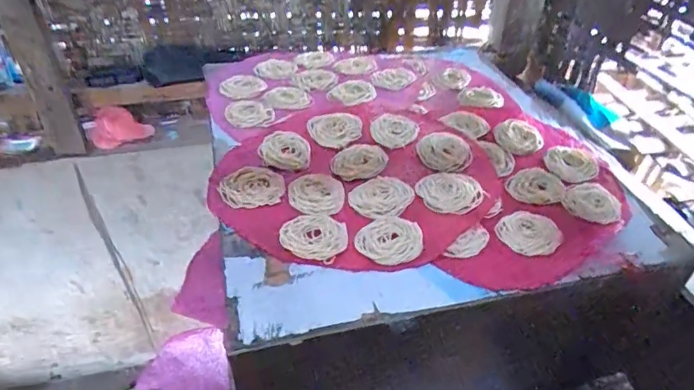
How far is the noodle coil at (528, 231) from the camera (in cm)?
56.6
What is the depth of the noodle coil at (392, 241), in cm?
54.8
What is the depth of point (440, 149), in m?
0.669
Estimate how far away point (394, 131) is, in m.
0.710
